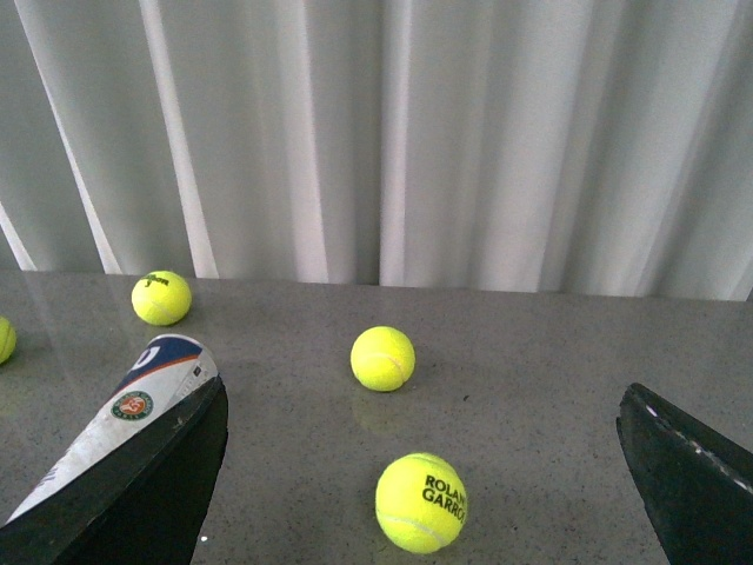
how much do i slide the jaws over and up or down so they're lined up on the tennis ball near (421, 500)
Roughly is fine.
Aiming the tool tip at the tennis ball near (421, 500) without moving forward requires 2 cm to the right and 22 cm down.
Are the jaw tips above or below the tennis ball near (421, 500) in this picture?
The jaw tips appear above the tennis ball near (421, 500) in the picture.
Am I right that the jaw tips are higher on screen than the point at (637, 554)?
Yes.
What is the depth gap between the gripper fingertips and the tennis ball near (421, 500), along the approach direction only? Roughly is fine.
In the gripper's forward direction, the gap from the tips to the tennis ball near (421, 500) measures 13 cm.
